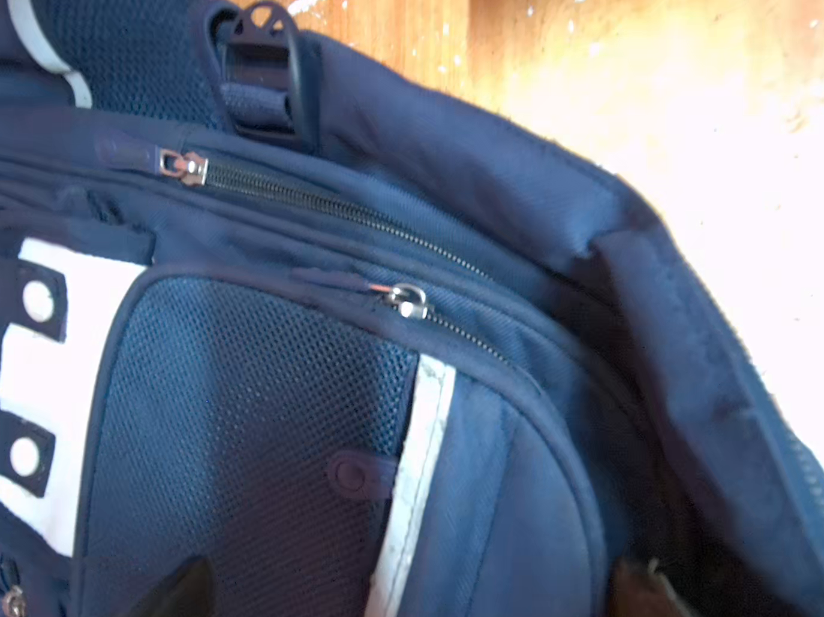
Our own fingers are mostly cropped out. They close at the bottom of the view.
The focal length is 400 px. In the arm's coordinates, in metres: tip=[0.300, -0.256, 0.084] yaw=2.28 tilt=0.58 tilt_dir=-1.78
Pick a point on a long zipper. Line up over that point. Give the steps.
Long zipper: pixel (200, 173)
Spot straight below the gripper: (411, 567)
Offset right in the picture ≈ -0.079 m
Offset up in the picture ≈ 0.105 m
Picture right, in the arm's axes = (cos(yaw), sin(yaw)) = (cos(2.28), sin(2.28)) = (-0.651, 0.759)
Picture up, in the arm's axes = (-sin(yaw), cos(yaw)) = (-0.759, -0.651)
Move = offset right × picture right + offset up × picture up = -0.079 × (-0.651, 0.759) + 0.105 × (-0.759, -0.651) = (-0.028, -0.128) m
Goal = tip + move = (0.300, -0.256) + (-0.028, -0.128) = (0.272, -0.384) m
Length of the move = √((-0.028)² + (-0.128)²) = 0.131 m
Lined up to begin with (within 0.02 m)? 0.131 ≥ 0.02, so no
